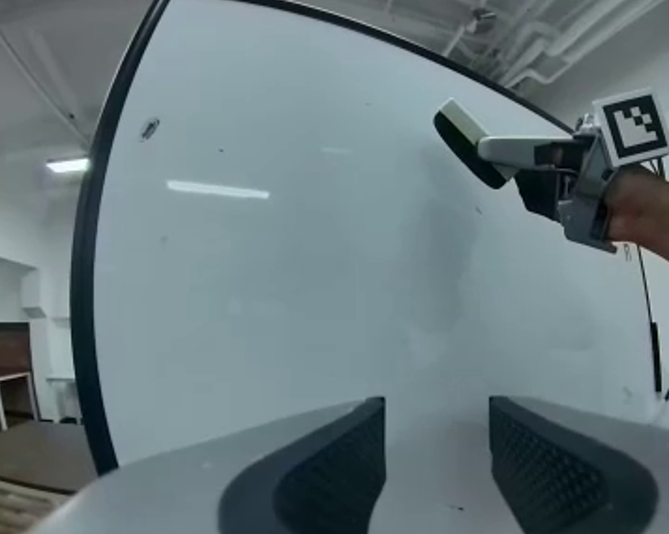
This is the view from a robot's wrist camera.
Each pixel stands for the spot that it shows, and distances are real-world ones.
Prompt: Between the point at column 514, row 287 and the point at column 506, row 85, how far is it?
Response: 219.7 cm

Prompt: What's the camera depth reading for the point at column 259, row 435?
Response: 21.1 cm

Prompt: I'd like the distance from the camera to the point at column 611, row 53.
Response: 109.9 cm

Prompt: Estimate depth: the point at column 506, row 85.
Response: 165.1 cm

